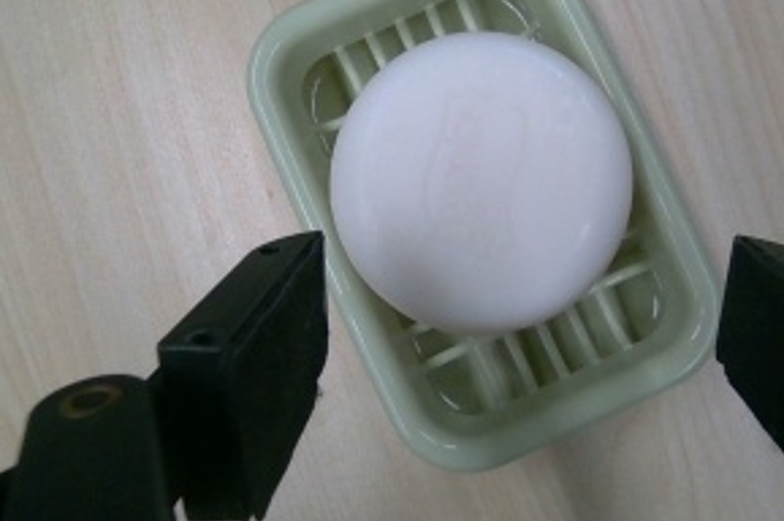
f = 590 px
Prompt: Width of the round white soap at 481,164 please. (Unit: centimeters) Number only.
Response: 6.1

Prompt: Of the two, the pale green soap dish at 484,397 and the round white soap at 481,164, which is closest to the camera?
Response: round white soap

